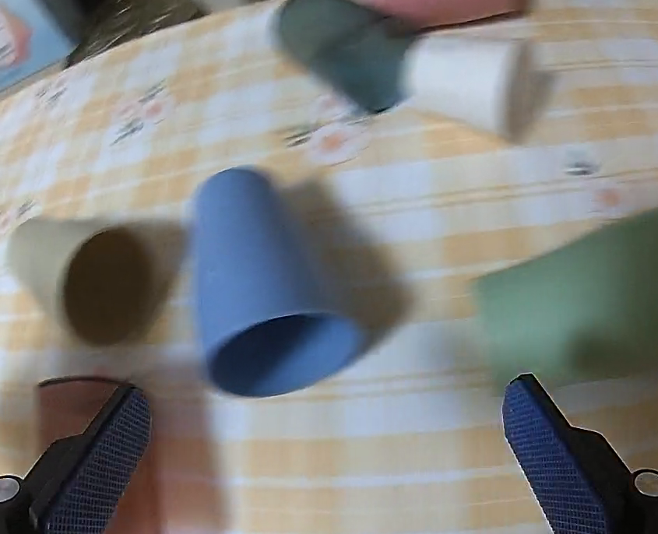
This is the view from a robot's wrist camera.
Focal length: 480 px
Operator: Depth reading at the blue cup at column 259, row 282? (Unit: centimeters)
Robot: 19.1 cm
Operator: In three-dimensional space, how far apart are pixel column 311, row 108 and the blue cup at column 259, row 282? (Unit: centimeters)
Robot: 18.2 cm
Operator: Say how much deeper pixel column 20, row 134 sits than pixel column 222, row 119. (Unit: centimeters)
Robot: 9.1 cm
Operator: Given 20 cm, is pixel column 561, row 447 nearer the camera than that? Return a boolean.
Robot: true
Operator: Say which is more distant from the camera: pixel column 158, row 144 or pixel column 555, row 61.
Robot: pixel column 158, row 144
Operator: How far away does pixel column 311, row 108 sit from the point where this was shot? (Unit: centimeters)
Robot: 32.8 cm
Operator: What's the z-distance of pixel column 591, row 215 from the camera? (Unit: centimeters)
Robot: 24.0 cm
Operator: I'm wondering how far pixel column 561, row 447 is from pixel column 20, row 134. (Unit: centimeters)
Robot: 55.6 cm
